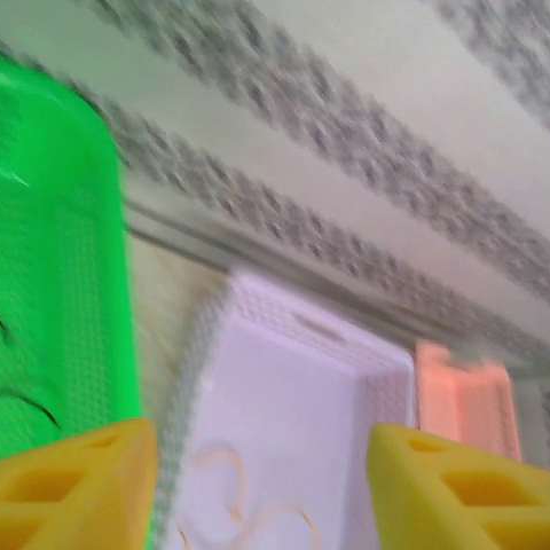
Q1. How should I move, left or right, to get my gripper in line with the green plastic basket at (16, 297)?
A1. That's left.

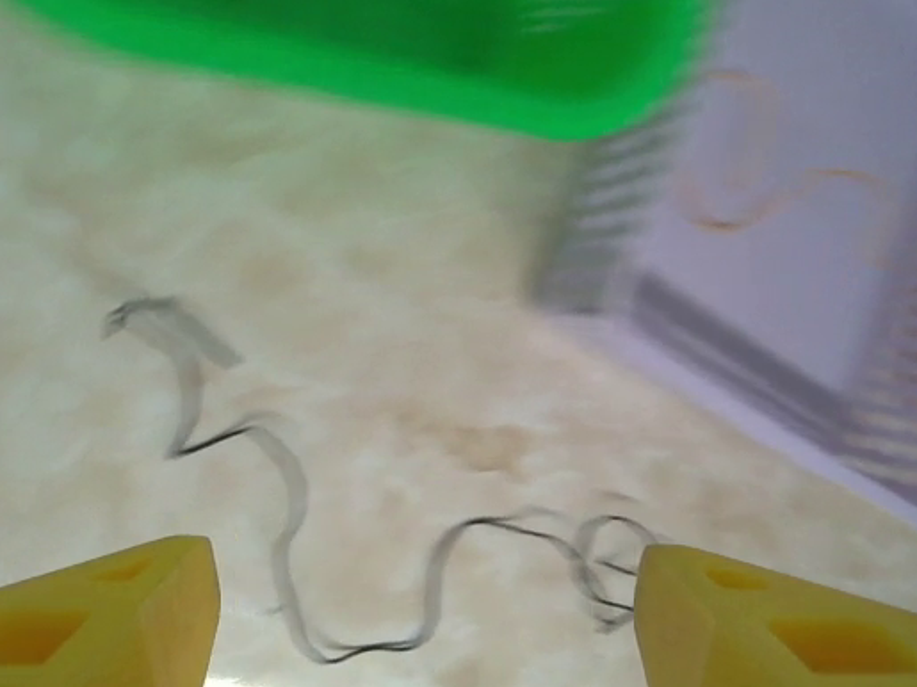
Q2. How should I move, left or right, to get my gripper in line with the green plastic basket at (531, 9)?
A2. That's right.

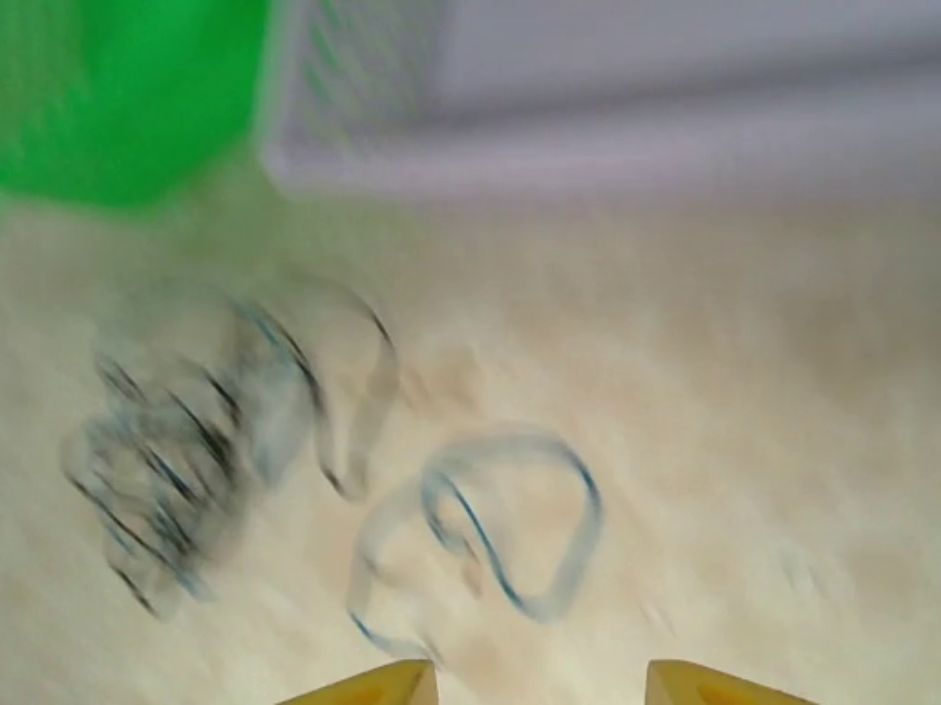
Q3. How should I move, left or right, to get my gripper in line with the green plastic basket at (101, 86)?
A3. That's left.

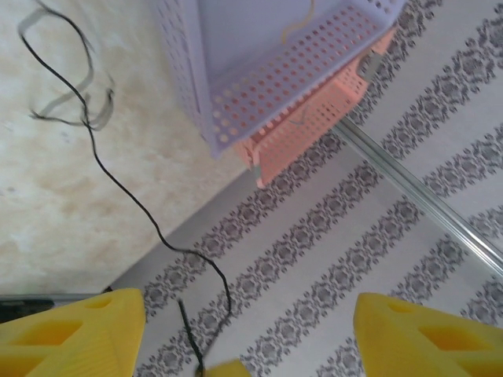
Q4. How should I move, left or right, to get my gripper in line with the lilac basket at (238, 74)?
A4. That's left.

